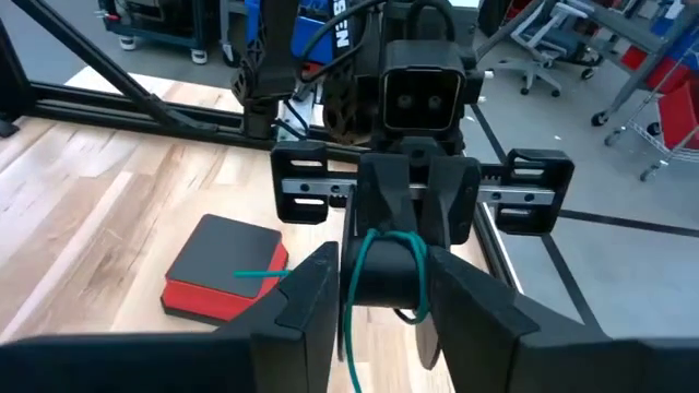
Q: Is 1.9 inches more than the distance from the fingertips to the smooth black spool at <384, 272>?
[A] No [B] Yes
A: B
